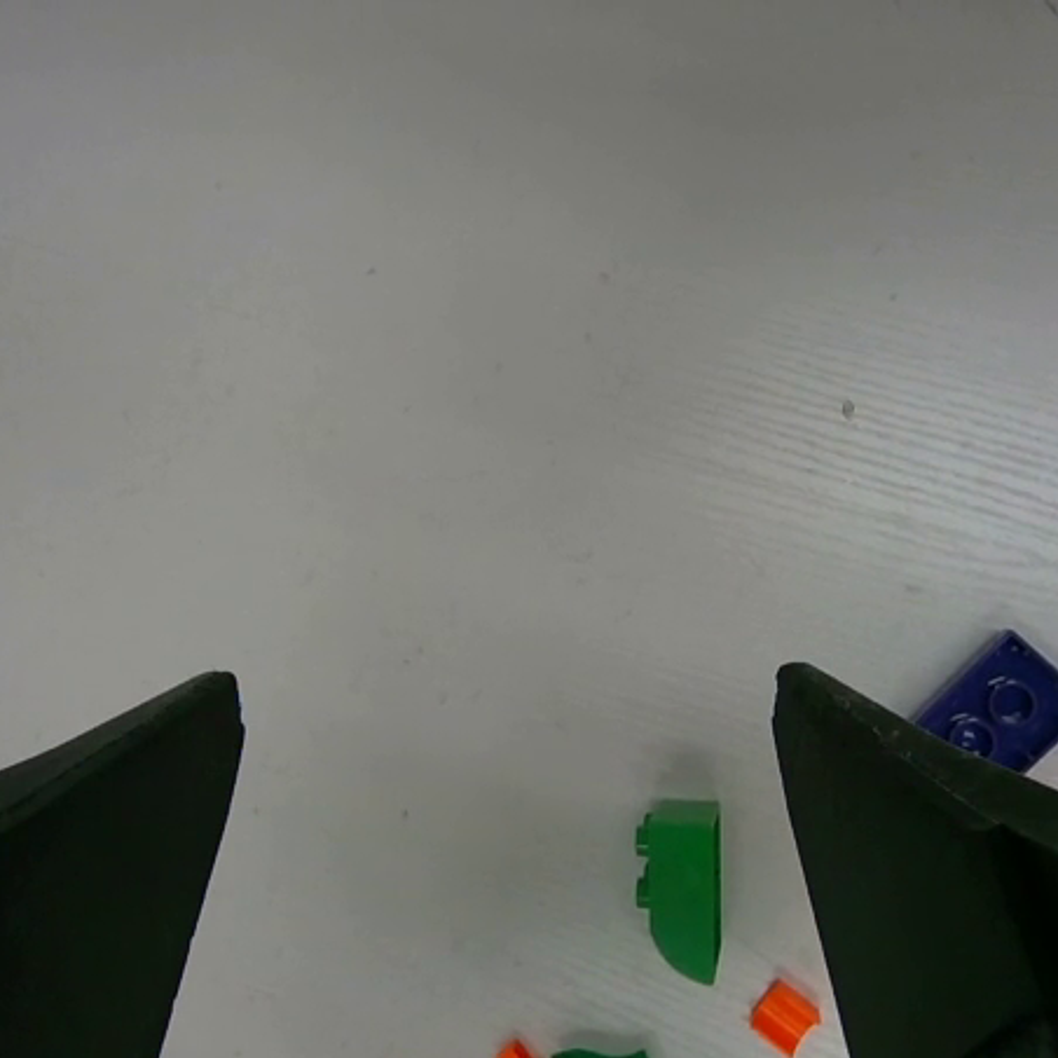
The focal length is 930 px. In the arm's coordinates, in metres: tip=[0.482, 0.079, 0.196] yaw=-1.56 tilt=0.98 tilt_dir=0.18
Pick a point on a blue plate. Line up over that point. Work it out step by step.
Blue plate: pixel (1000, 703)
Going straight down, the gripper lands at: (648, 665)
Error right in the picture ≈ 0.106 m
Error up in the picture ≈ -0.012 m
Picture right, in the arm's axes = (cos(yaw), sin(yaw)) = (cos(-1.56), sin(-1.56)) = (0.011, -1.000)
Picture up, in the arm's axes = (-sin(yaw), cos(yaw)) = (1.000, 0.011)
Move = error right · picture right + error up · picture up = 0.106 · (0.011, -1.000) + (-0.012) · (1.000, 0.011) = (-0.011, -0.106) m
Goal = tip + move = (0.482, 0.079) + (-0.011, -0.106) = (0.471, -0.027) m
Length of the move = √((-0.011)² + (-0.106)²) = 0.107 m
Already lined up (within 0.02 m)? 0.107 ≥ 0.02, so no
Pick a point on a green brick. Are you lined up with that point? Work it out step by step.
Green brick: pixel (682, 885)
Going straight down, the gripper lands at: (648, 665)
Error right in the picture ≈ 0.012 m
Error up in the picture ≈ -0.065 m
Picture right, in the arm's axes = (cos(yaw), sin(yaw)) = (cos(-1.56), sin(-1.56)) = (0.011, -1.000)
Picture up, in the arm's axes = (-sin(yaw), cos(yaw)) = (1.000, 0.011)
Move = error right · picture right + error up · picture up = 0.012 · (0.011, -1.000) + (-0.065) · (1.000, 0.011) = (-0.065, -0.013) m
Goal = tip + move = (0.482, 0.079) + (-0.065, -0.013) = (0.417, 0.066) m
Length of the move = √((-0.065)² + (-0.013)²) = 0.066 m
Lined up (within 0.02 m)? 0.066 ≥ 0.02, so no
